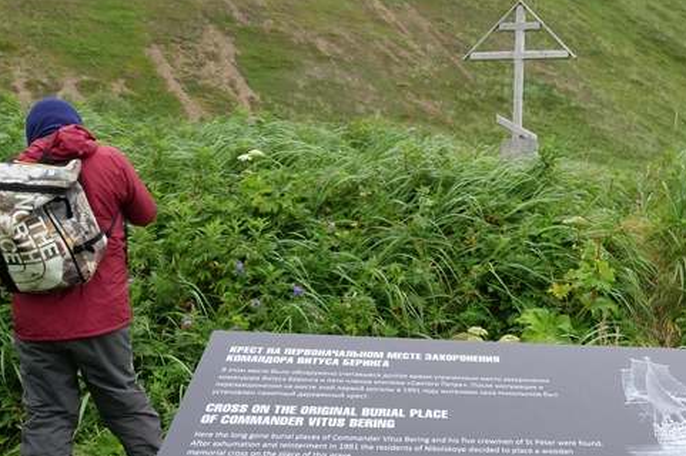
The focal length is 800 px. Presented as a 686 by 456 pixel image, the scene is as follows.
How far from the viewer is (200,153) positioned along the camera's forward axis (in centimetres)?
637

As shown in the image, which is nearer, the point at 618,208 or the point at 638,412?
the point at 638,412

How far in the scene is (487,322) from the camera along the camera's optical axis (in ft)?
16.9

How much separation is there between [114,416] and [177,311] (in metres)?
1.55

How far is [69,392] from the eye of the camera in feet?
11.6

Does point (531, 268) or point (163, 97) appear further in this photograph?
point (163, 97)

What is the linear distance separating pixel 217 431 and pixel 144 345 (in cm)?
271

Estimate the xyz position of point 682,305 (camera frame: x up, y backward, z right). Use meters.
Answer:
(-0.49, -4.99, 2.16)

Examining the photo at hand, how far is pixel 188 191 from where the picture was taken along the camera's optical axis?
20.0 ft

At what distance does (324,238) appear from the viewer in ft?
17.8

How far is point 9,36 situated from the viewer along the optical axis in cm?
1741

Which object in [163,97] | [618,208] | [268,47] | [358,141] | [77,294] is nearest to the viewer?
[77,294]

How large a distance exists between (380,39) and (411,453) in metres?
21.4

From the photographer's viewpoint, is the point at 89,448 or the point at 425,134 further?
the point at 425,134

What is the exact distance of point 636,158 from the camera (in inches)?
764

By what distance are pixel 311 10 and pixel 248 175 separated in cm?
1740

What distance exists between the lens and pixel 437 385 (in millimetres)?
2372

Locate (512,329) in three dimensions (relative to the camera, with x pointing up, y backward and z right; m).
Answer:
(-0.64, -5.01, 1.07)

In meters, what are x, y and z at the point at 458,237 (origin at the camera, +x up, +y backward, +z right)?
(-0.07, -5.63, 0.81)

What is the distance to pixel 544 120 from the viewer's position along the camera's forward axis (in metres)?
21.5

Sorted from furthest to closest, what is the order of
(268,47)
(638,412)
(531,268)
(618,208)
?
(268,47) > (618,208) > (531,268) > (638,412)

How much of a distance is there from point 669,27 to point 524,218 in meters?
30.1

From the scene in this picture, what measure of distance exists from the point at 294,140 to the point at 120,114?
287 inches
